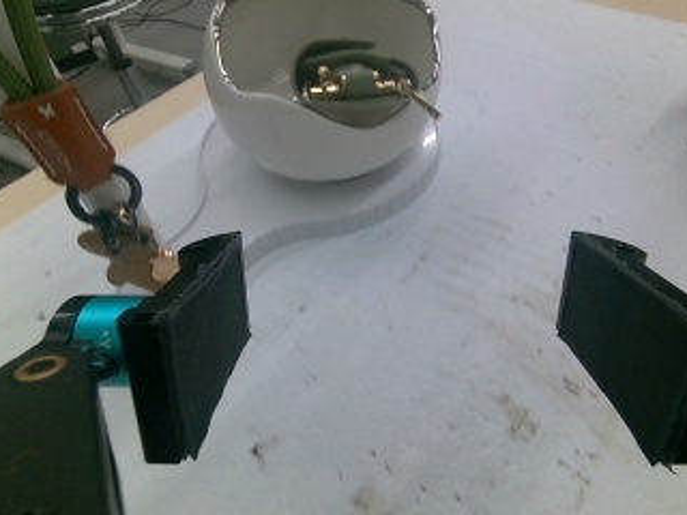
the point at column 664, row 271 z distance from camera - 9.5 inches
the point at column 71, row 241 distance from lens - 12.1 inches
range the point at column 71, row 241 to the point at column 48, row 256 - 0.6 inches
